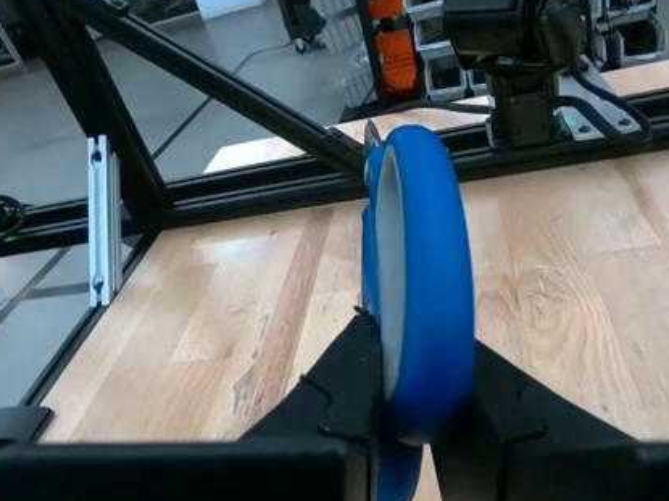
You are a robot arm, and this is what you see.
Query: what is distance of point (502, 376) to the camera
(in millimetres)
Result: The depth is 76 mm.
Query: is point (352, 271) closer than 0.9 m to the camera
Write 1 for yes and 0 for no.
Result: 1
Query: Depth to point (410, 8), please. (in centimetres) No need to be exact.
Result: About 187 cm from the camera.
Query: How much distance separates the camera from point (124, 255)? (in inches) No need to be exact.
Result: Looks like 20 in.
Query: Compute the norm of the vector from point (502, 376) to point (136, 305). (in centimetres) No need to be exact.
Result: It's about 41 cm.
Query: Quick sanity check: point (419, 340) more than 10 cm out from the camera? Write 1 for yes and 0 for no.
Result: 0
